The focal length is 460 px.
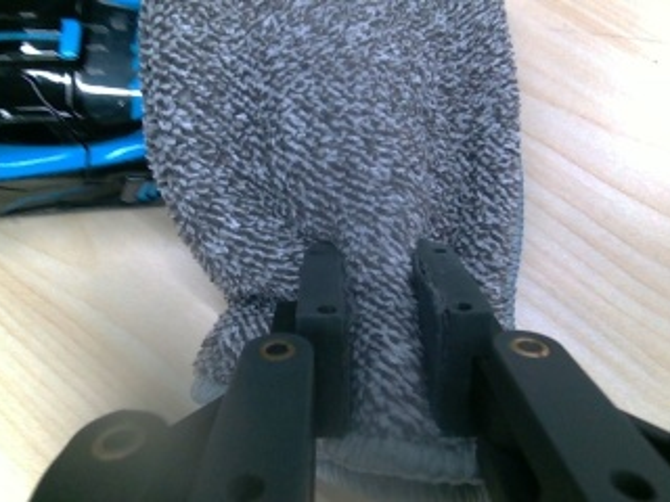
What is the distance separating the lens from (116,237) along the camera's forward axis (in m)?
0.132

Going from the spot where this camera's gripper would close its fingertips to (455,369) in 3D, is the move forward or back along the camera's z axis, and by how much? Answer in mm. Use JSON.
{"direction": "back", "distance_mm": 37}

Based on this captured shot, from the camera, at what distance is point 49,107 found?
11.2 cm

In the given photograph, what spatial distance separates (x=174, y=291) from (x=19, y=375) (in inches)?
1.80

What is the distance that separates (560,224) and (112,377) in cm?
13.4

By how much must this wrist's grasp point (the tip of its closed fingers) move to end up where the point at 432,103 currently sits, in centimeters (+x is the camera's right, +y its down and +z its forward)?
(1.6, -4.4, 0.3)

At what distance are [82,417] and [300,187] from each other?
0.085m

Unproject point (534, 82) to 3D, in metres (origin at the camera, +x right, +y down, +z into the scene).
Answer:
(0.066, -0.056, 0.149)

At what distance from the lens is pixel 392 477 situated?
87 mm

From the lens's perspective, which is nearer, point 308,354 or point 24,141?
point 308,354

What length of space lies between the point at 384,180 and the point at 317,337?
41mm

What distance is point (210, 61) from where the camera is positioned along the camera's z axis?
3.80 inches

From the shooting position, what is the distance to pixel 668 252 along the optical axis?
0.133 metres

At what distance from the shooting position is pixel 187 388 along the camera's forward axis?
0.396 ft

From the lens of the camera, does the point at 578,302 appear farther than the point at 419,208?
Yes

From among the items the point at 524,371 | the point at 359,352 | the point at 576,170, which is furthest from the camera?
the point at 576,170

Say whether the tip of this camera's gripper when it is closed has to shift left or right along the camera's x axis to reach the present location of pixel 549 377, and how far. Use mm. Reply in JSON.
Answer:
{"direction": "right", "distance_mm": 21}

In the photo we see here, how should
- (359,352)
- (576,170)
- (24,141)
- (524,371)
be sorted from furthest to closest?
(576,170) → (24,141) → (359,352) → (524,371)

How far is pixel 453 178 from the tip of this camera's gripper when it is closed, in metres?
0.032

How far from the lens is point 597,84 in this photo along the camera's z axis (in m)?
0.150

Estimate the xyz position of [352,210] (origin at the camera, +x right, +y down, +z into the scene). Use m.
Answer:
(0.004, -0.009, 0.097)

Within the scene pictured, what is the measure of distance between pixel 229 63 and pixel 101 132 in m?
0.042

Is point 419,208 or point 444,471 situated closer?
point 444,471

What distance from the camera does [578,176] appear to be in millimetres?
140

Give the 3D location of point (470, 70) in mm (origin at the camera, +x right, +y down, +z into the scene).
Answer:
(36, -49, 122)

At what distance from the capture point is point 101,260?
130 mm

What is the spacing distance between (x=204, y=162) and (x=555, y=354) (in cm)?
7.4
